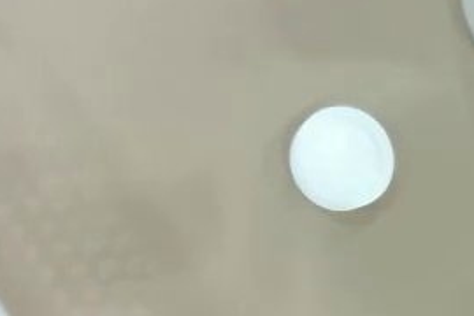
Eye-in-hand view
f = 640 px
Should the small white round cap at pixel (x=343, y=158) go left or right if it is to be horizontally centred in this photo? Left
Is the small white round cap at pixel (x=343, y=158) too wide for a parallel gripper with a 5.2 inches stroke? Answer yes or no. No
